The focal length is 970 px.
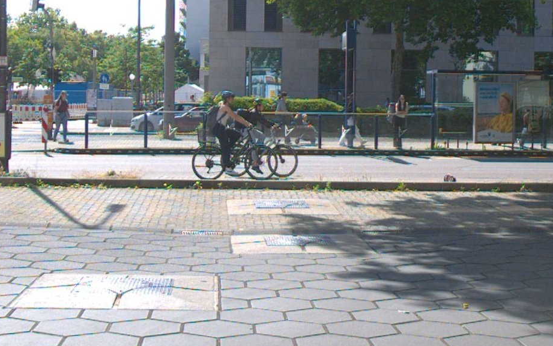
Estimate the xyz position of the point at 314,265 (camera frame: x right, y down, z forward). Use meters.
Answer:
(0.38, 0.87, 9.66)

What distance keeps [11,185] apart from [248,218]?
4788mm

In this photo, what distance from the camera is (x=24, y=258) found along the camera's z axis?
9446mm

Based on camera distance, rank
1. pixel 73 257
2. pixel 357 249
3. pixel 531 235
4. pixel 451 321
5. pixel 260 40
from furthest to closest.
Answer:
pixel 260 40, pixel 531 235, pixel 357 249, pixel 73 257, pixel 451 321

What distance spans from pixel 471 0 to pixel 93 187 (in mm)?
38451

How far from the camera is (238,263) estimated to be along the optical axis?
9.60 metres

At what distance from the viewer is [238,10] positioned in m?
66.1

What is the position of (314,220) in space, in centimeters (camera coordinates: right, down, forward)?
(51, 59, 1282)

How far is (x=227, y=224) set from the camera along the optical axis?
12596 mm

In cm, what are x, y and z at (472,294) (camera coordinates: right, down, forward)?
(164, 96, 818)

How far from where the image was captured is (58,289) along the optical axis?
783cm

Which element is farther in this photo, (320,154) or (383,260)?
(320,154)

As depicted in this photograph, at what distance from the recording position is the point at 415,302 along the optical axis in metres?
7.76

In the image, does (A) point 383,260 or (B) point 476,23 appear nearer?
(A) point 383,260

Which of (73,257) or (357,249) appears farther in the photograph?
(357,249)

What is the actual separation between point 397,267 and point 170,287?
2.64 meters

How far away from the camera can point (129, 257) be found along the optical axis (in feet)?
32.0

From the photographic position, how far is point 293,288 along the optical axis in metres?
8.31

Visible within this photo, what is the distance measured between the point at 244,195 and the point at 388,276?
653 centimetres

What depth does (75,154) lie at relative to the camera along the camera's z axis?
29.0m

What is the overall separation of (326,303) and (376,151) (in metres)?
22.3

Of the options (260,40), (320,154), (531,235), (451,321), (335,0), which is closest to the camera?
(451,321)

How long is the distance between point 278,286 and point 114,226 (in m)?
4.17
